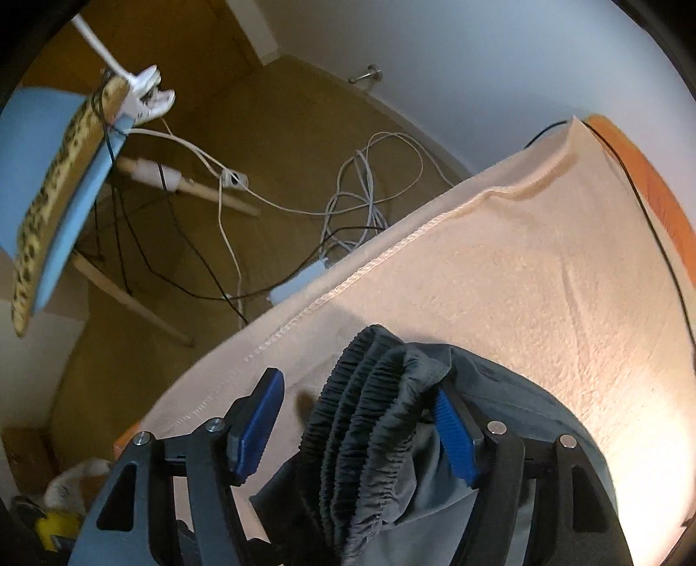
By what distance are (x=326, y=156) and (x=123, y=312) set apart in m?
0.757

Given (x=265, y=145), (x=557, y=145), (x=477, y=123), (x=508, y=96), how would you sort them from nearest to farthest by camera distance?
(x=557, y=145) → (x=508, y=96) → (x=477, y=123) → (x=265, y=145)

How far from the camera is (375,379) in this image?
3.95 inches

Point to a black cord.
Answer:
(652, 226)

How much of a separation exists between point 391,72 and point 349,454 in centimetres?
58.9

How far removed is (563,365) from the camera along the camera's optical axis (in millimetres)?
106

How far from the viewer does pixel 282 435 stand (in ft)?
0.437

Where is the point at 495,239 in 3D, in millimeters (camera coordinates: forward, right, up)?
(127, 77, 32)

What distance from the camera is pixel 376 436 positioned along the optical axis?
89 mm

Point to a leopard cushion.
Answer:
(47, 205)

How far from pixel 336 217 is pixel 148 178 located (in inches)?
15.42

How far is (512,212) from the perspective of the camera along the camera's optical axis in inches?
5.03

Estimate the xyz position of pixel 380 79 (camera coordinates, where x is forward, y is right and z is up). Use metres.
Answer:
(0.430, 0.064, 0.466)

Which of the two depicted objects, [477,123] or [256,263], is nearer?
[477,123]

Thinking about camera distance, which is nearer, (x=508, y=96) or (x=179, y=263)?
(x=508, y=96)

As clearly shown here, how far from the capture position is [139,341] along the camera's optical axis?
59.0 cm

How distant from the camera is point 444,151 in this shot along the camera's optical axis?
0.458 m

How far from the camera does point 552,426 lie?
0.313 ft

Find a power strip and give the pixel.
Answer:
[300, 283]

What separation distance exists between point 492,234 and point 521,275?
0.027 metres
